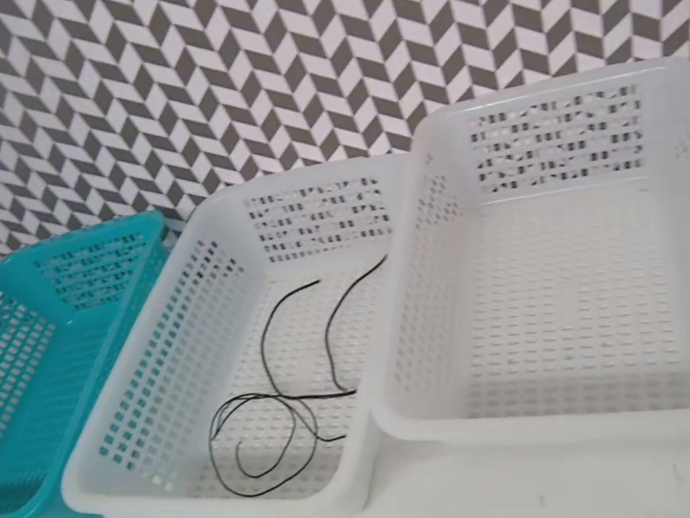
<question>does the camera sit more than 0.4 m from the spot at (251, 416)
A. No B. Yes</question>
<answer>B. Yes</answer>
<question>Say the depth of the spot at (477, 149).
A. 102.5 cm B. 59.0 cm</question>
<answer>B. 59.0 cm</answer>
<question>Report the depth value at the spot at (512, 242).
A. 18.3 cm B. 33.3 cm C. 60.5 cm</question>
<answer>C. 60.5 cm</answer>
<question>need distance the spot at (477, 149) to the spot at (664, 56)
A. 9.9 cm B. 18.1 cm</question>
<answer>B. 18.1 cm</answer>
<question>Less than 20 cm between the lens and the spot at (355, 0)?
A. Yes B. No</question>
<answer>B. No</answer>
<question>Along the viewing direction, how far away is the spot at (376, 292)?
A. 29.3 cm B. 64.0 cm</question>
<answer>B. 64.0 cm</answer>
